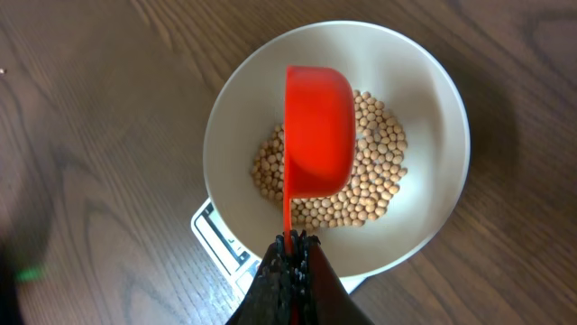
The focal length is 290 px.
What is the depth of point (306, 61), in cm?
22.1
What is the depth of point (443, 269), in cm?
23.8
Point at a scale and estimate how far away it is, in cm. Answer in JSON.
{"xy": [237, 263], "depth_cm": 27.6}
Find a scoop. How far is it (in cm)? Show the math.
Location: (319, 108)
Endpoints: (285, 160), (352, 161)
Apparent span = sqrt((352 - 285)^2 + (161 - 160)^2) = 67 px
Actual span: about 2.8 cm
Distance = focal length * actual span / apparent span = 290 * 2.8 / 67 = 12.1 cm
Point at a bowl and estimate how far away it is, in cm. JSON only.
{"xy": [388, 67], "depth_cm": 20.4}
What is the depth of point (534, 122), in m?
0.240
